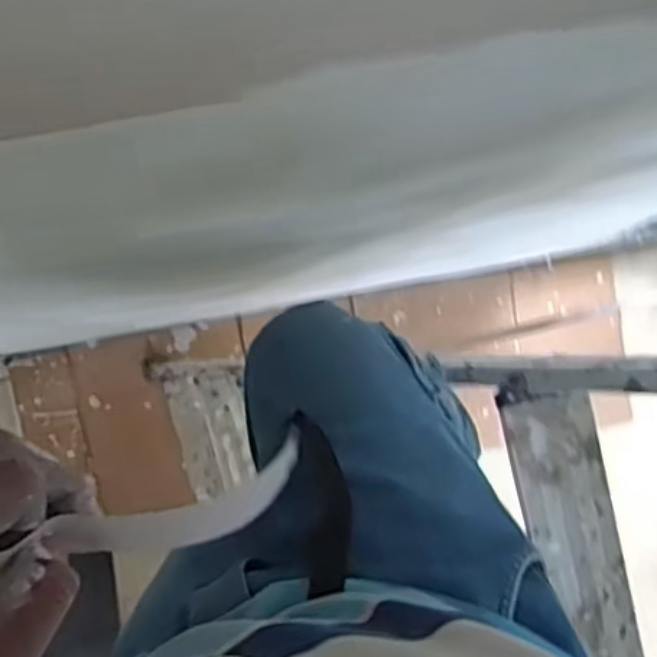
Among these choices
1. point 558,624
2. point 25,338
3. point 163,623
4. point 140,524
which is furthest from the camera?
point 25,338

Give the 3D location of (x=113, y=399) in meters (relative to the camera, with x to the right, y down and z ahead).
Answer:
(-0.494, 0.166, 2.079)

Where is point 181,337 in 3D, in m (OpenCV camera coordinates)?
(-0.338, 0.023, 2.081)

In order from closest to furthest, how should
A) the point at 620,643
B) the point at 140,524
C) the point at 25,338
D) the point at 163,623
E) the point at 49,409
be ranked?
the point at 140,524 → the point at 163,623 → the point at 620,643 → the point at 25,338 → the point at 49,409

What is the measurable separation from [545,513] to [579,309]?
1447 millimetres

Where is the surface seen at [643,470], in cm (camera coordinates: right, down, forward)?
(79.3, 35.5, 213.9)

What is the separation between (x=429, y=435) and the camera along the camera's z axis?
2.215 feet

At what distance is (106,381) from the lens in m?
2.065

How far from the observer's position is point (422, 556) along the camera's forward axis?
0.595 metres

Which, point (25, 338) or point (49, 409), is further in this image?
point (49, 409)

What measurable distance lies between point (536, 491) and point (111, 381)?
1454 mm

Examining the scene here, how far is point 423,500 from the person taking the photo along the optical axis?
0.625 m

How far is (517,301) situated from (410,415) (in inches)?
58.78

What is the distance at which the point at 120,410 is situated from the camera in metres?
2.082

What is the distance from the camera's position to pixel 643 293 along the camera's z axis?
7.298 feet

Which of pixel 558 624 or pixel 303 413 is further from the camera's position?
pixel 303 413

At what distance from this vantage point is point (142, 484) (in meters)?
2.108

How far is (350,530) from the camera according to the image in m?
0.620

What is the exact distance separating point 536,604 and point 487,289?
159.5 cm

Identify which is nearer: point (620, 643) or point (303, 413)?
point (303, 413)

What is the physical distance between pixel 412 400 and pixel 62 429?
1516mm

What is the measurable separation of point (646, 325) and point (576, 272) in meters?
0.270

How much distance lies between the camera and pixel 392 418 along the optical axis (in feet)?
2.233
